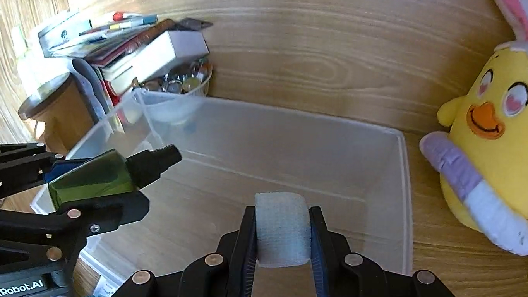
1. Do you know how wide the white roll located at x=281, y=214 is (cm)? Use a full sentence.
From the image, the width of the white roll located at x=281, y=214 is estimated at 2.4 cm.
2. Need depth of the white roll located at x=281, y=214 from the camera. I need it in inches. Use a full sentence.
The white roll located at x=281, y=214 is at a depth of 4.2 in.
